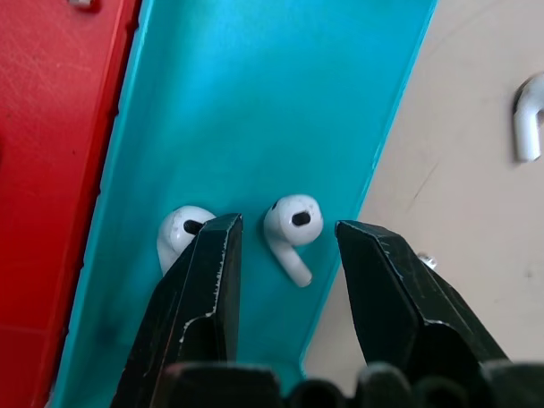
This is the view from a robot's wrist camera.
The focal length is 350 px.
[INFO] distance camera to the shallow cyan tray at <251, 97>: 10.4cm
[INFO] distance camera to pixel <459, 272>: 13.8cm
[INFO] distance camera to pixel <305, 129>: 11.0cm
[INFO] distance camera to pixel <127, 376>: 5.5cm
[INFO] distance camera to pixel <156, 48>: 8.8cm
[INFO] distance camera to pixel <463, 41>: 11.4cm
